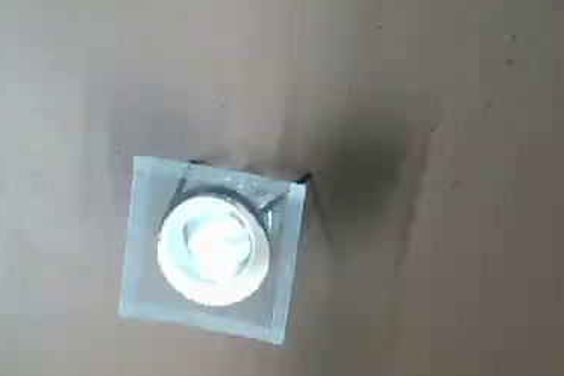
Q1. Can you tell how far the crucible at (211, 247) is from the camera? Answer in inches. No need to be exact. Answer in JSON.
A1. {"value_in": 17}

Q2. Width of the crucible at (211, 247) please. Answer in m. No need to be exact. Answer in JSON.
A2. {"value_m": 0.09}

